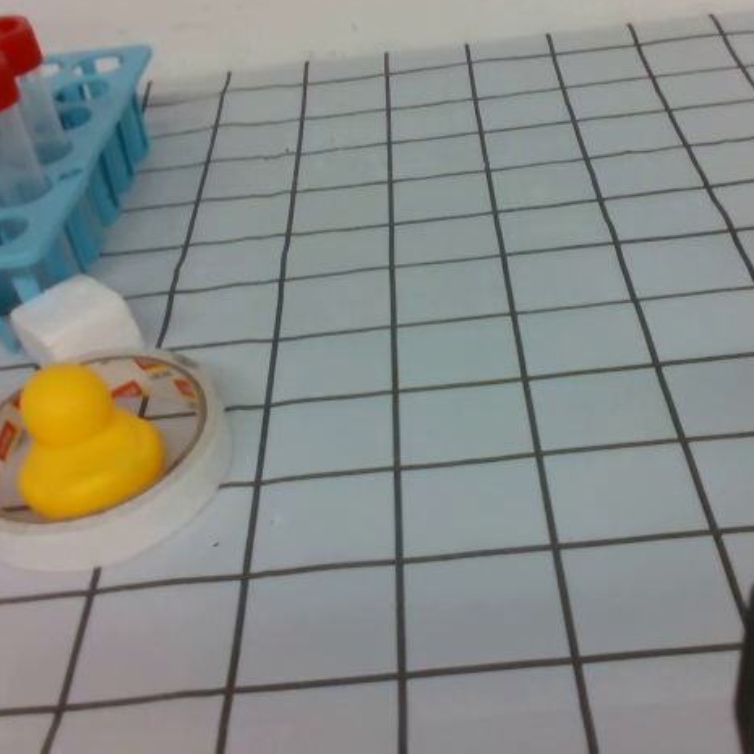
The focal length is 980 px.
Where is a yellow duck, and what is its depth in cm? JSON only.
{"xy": [93, 454], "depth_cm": 29.7}
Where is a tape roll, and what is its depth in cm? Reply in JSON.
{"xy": [154, 377], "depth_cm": 33.9}
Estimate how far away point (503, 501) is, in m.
0.297
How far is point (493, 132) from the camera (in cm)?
46.9
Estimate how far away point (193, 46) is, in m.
0.535
